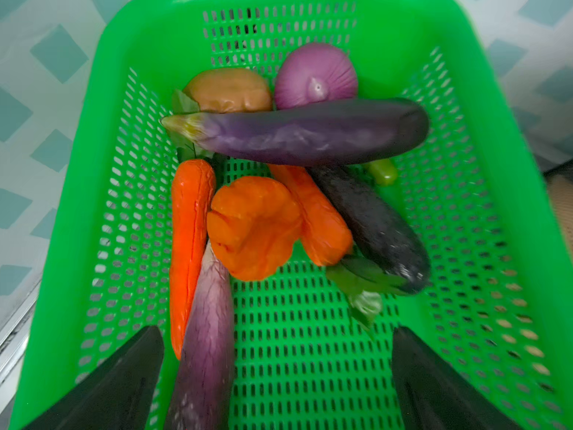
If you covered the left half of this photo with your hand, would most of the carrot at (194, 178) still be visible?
No
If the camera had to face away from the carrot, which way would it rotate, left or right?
Right
